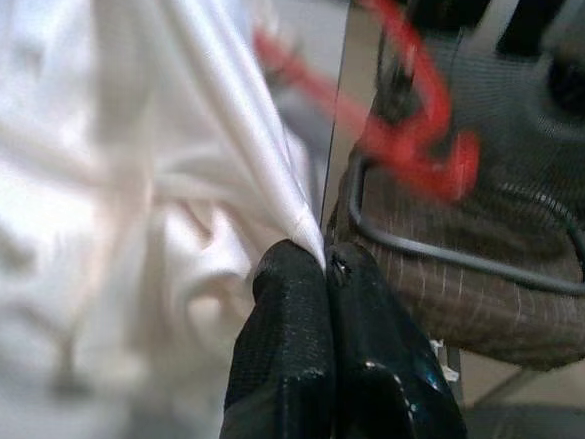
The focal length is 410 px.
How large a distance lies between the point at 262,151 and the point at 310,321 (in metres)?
0.04

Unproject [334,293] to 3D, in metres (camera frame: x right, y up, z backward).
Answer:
(0.008, -0.014, -0.077)

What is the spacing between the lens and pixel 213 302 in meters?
0.10

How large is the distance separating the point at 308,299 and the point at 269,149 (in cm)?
4.0

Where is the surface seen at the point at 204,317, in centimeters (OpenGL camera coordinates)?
(-2.3, -2.5, -10.3)

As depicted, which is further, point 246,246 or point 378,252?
point 378,252

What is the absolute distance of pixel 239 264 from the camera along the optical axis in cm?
9.7

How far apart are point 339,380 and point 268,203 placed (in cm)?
4.3

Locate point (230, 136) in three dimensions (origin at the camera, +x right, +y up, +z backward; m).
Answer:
(-0.015, 0.020, -0.098)

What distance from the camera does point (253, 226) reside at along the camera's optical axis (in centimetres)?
9.7

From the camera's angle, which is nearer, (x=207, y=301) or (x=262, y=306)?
(x=262, y=306)

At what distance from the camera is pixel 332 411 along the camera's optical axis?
0.198 feet

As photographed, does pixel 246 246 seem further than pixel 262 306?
Yes

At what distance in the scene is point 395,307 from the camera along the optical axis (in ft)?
0.22

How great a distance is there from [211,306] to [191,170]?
0.04 m

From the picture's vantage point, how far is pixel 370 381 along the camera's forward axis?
6.0cm

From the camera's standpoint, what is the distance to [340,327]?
0.225 ft

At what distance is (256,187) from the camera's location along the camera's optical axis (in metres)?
0.09

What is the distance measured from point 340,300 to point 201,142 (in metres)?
0.06

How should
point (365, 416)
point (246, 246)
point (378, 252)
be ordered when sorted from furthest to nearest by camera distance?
point (378, 252) → point (246, 246) → point (365, 416)

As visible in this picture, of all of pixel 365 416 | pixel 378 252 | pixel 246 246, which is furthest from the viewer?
pixel 378 252

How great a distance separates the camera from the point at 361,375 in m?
0.06
